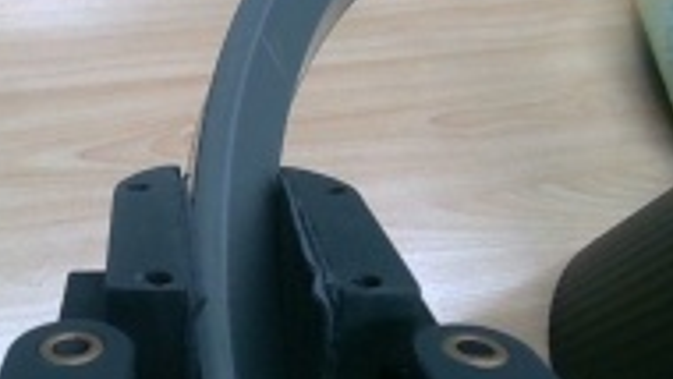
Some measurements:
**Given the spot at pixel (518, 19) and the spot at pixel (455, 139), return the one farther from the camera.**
spot at pixel (518, 19)

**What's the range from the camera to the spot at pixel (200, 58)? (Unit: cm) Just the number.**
43.7

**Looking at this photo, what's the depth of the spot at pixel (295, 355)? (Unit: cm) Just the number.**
9.0

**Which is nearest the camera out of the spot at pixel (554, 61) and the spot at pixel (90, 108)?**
spot at pixel (90, 108)

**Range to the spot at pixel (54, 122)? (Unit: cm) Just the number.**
37.5

